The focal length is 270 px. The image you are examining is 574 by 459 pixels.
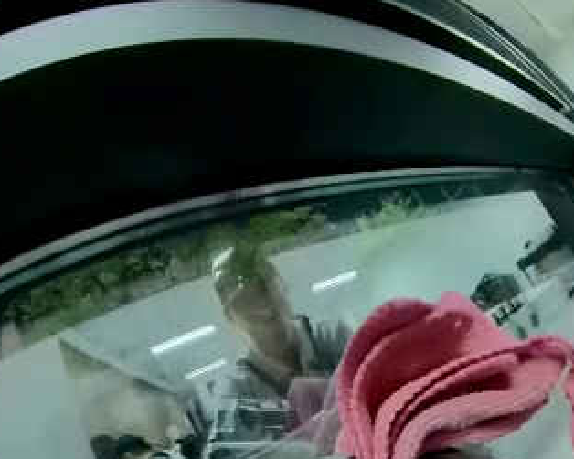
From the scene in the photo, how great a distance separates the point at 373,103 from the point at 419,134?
56 millimetres

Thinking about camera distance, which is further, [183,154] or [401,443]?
[183,154]

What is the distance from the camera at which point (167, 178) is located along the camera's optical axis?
141mm

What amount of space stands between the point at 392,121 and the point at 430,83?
0.106ft

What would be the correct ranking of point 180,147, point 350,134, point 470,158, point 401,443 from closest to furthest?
point 401,443
point 180,147
point 350,134
point 470,158

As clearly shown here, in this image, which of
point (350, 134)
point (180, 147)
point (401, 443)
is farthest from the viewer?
point (350, 134)

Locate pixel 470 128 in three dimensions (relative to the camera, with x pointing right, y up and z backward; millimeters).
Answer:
(138, 91, -194)

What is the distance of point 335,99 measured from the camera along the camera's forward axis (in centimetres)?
14.2

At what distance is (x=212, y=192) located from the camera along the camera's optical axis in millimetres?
161

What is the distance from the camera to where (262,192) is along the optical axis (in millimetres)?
176

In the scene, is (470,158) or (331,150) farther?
(470,158)

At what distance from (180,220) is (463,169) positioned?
0.245 meters

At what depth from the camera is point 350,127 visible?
160mm

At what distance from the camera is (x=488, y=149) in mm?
228

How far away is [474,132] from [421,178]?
6.0 cm

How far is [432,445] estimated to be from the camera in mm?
63

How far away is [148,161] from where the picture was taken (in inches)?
5.12

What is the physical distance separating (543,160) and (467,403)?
1.335 feet

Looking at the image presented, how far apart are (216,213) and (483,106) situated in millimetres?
199

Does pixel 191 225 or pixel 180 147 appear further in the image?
pixel 191 225

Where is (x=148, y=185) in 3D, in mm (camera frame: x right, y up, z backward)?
(-66, 23, -139)

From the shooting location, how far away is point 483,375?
0.234 ft

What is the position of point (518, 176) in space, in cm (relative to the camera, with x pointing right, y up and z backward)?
(30.2, 9.6, -30.2)
